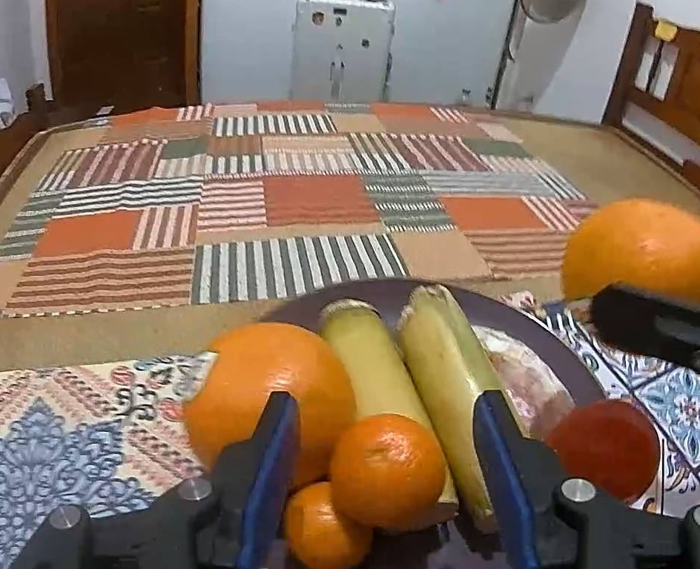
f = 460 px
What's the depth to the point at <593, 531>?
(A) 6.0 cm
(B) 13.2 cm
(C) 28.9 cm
(A)
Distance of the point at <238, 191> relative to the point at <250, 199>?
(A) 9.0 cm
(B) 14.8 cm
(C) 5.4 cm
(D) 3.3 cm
(D)
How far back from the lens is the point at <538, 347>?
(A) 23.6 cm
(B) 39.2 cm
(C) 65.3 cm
(A)
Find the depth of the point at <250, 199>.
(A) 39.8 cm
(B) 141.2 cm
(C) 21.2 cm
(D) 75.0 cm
(D)
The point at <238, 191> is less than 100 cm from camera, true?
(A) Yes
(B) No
(A)
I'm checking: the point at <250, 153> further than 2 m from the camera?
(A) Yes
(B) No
(B)
